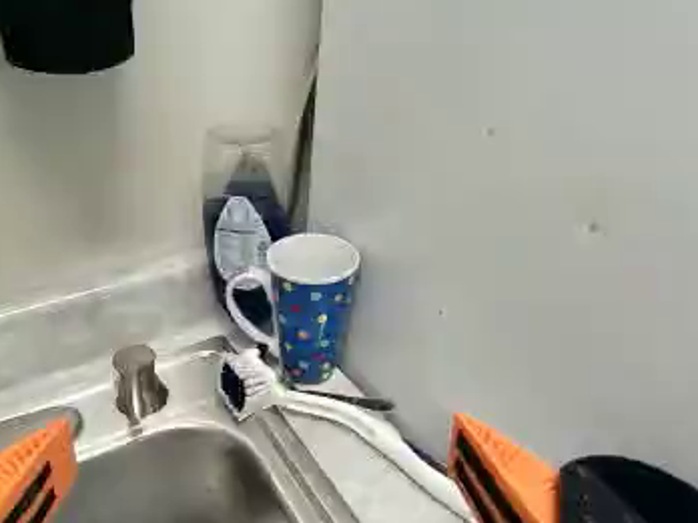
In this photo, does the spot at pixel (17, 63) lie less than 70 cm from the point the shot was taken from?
Yes
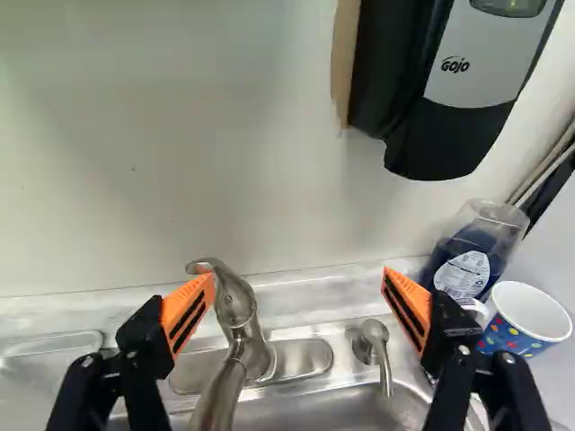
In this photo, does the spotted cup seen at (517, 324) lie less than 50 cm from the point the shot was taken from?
Yes
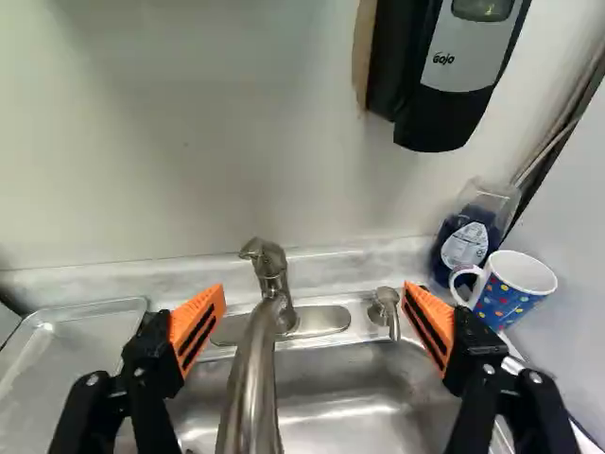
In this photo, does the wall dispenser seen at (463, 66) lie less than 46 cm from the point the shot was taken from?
Yes
